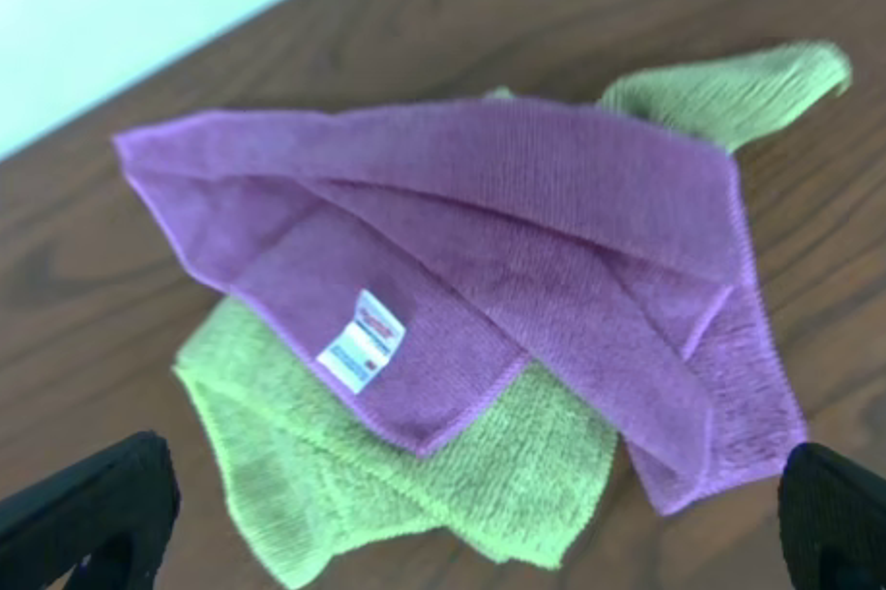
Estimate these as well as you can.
For my lab report, what is the width of the small white tag at pixel column 358, row 351?
=> Approx. 2.0 cm
Estimate the actual length of the small white tag at pixel column 358, row 351.
=> Approx. 3.1 cm
What distance is the small white tag at pixel column 358, row 351 from the camera at?
=> Approx. 22.7 cm
